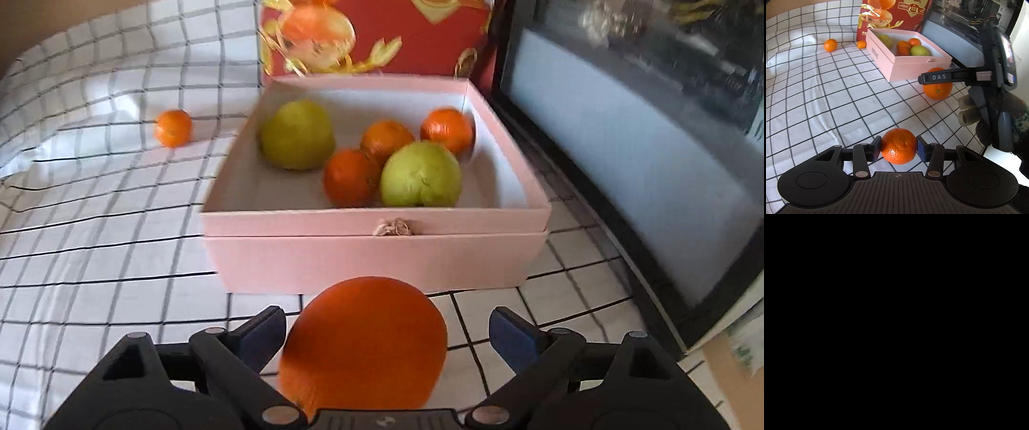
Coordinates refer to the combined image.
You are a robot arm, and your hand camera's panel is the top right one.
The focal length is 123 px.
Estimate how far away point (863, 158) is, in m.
0.076
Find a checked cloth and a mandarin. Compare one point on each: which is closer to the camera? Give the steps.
Checked cloth: at (815, 92), depth ≈ 21.3 cm
Mandarin: at (898, 150), depth ≈ 12.1 cm
Comparison: 12.1 < 21.3
Answer: mandarin
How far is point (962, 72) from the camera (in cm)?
14.7
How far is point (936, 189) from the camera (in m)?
0.047
